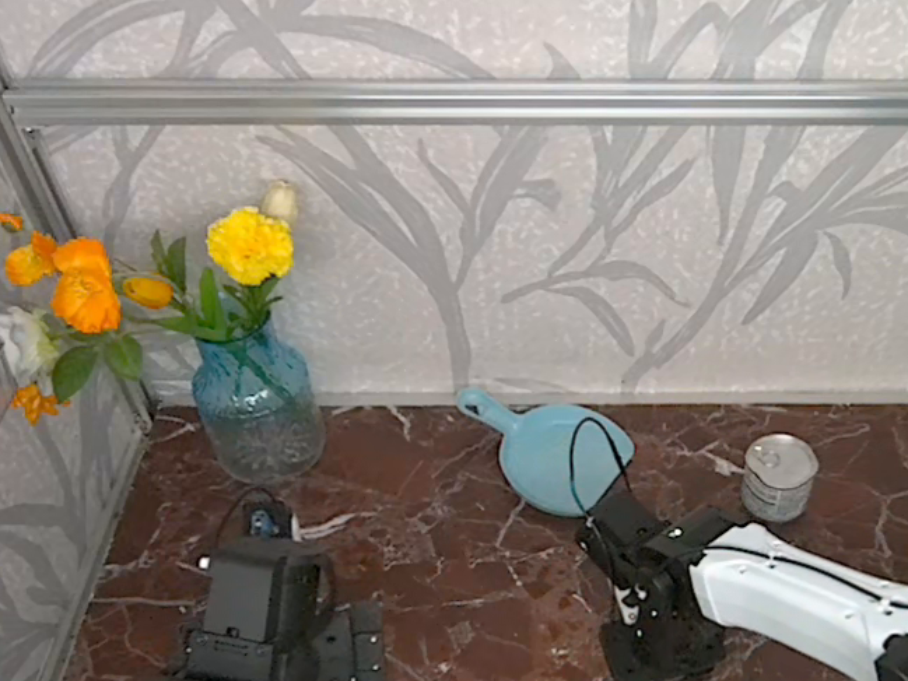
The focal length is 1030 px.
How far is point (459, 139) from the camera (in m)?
1.02
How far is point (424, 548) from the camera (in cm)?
109.7
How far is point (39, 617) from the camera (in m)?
1.07
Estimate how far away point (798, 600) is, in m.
0.66
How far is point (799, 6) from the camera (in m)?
0.92
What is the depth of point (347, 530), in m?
1.11
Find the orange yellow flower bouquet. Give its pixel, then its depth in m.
(97, 316), 0.809 m
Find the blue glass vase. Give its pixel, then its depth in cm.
(259, 404), 107.3 cm
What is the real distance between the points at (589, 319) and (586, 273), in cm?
6.5
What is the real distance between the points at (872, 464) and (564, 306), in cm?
39.7
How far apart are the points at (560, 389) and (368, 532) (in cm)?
29.9
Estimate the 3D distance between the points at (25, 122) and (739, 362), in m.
0.79
